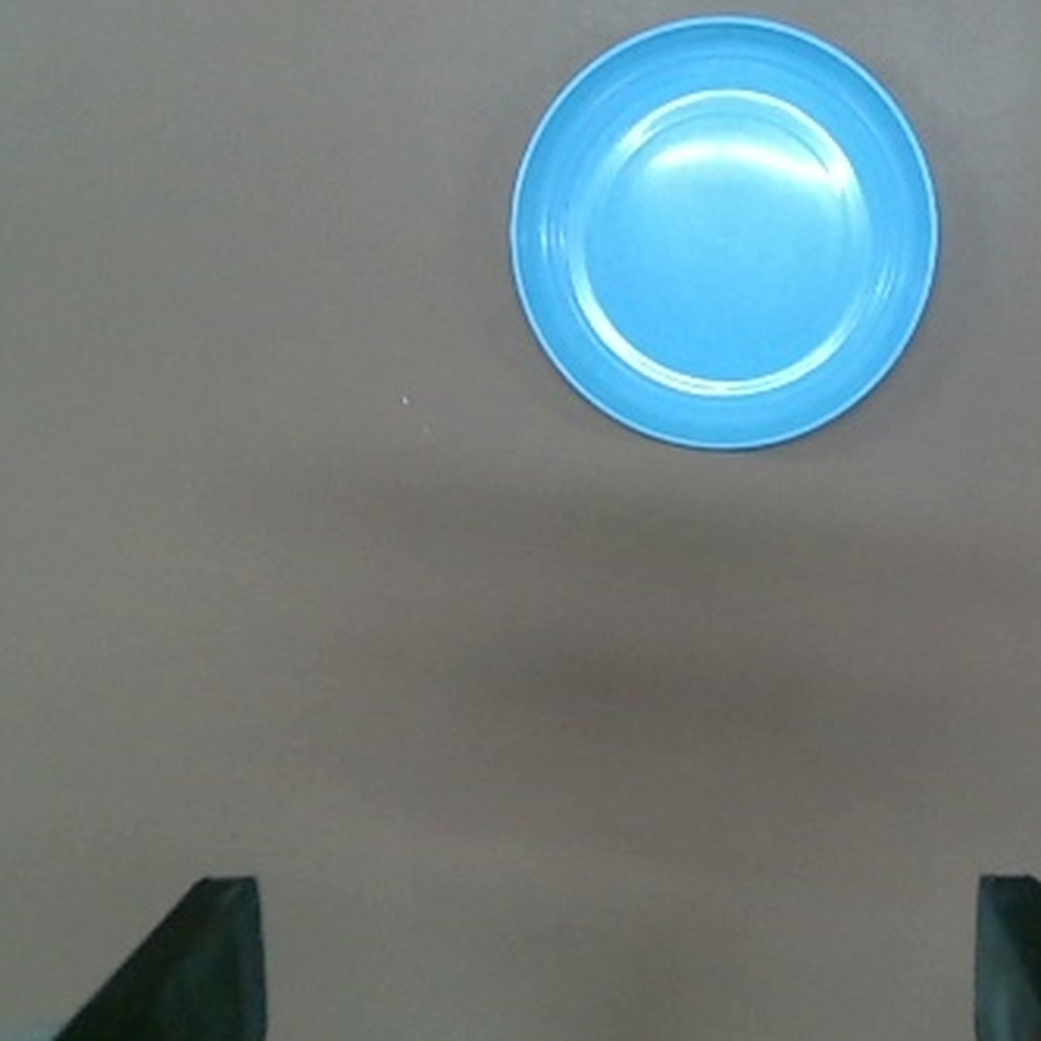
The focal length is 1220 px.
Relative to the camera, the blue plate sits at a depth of 57.2 cm.
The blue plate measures 19.6 cm across.
